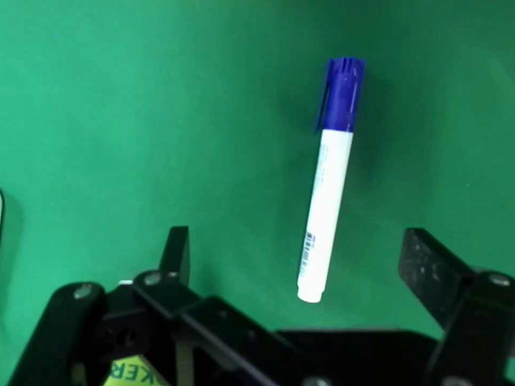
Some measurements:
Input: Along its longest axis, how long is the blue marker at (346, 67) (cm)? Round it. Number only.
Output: 13
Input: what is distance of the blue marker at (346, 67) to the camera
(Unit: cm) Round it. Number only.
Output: 20
